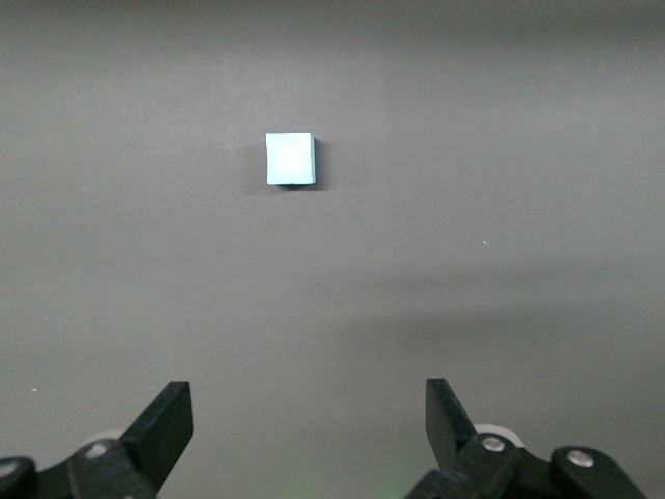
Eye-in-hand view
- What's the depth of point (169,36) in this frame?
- 532 millimetres
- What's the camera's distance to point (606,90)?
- 538 millimetres
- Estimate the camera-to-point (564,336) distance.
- 600 millimetres
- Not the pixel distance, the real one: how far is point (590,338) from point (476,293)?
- 190 millimetres
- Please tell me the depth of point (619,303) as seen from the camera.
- 591 millimetres
